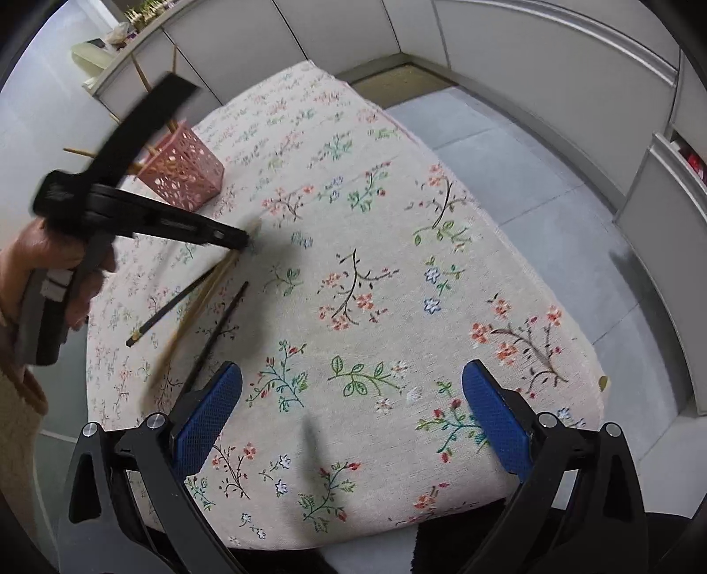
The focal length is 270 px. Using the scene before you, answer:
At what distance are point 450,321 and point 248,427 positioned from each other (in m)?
0.14

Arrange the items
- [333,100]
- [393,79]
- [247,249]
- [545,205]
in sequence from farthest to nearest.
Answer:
1. [393,79]
2. [545,205]
3. [333,100]
4. [247,249]

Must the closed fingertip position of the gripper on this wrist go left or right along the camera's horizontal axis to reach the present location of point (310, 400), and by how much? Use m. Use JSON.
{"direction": "left", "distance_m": 0.026}

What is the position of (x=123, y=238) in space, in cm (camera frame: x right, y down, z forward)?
(-47.5, -10.4, 40.5)

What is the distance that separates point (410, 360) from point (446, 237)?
7.8 cm

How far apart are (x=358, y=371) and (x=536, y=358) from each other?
3.78 inches

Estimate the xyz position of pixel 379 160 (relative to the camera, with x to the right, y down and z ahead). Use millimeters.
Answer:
(22, -109, 211)

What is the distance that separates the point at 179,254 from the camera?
27.7 cm

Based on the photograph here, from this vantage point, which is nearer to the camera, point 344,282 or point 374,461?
point 374,461

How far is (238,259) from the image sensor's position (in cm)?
22.5

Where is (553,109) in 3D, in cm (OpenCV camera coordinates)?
(45.1, -40.6, 38.7)

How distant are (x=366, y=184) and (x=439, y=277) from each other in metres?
0.10

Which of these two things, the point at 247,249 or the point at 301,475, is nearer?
the point at 301,475

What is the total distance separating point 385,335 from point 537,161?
0.66 metres

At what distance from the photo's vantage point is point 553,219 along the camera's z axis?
1.458 ft

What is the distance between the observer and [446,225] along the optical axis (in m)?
0.16

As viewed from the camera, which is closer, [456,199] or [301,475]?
[301,475]

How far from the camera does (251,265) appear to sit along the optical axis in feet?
0.70

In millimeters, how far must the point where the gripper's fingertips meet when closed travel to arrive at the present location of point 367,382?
20

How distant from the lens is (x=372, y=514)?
105mm

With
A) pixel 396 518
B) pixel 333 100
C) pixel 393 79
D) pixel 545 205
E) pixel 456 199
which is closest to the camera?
pixel 396 518

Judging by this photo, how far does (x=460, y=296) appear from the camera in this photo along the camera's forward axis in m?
0.14

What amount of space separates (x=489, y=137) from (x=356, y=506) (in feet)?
2.62

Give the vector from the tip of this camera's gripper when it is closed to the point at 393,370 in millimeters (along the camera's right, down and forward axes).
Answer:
(20, 7, 10)

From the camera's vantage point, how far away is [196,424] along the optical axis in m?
0.07

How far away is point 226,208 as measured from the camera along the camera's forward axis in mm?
272

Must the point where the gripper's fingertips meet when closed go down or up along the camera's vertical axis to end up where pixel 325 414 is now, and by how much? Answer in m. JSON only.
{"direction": "down", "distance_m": 0.034}
